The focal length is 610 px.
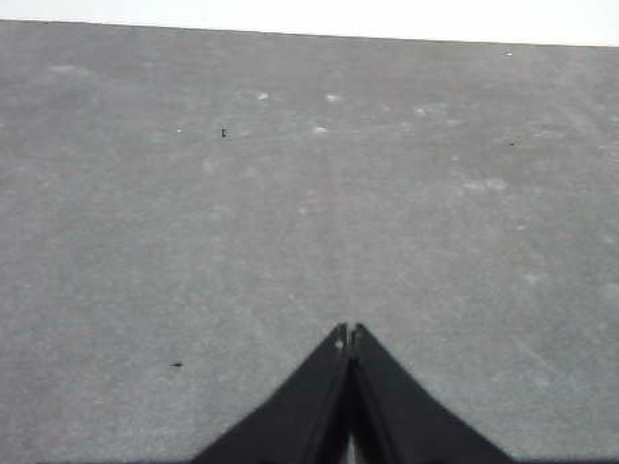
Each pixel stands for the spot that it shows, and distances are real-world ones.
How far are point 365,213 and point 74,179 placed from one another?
0.626 feet

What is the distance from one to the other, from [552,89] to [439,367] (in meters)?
0.427

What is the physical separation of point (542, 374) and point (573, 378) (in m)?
0.014

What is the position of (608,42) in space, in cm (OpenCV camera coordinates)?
(37.1, -23.5, 73.5)

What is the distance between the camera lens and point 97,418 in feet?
0.832

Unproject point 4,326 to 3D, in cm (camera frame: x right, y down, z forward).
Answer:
(-14.1, 4.4, 29.6)

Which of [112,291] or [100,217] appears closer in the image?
[112,291]

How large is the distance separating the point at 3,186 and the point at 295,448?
0.375m

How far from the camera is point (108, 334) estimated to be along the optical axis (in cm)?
29.4

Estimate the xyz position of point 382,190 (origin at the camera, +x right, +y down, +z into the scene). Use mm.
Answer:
(50, -29, 417)

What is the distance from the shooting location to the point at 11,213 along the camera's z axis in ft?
1.232

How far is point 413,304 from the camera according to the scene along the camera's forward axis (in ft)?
1.043

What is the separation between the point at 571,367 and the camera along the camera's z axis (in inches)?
11.17

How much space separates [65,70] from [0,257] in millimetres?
290

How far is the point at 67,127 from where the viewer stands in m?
0.477

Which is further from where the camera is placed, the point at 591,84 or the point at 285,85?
the point at 591,84

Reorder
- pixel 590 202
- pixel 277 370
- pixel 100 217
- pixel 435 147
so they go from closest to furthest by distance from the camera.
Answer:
pixel 277 370
pixel 100 217
pixel 590 202
pixel 435 147

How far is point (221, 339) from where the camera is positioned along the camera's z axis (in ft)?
0.960

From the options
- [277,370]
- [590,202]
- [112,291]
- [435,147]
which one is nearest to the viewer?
[277,370]

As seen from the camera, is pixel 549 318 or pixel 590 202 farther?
pixel 590 202

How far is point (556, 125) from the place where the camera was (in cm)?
52.7

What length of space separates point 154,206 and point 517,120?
327 mm

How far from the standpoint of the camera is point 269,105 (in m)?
0.533
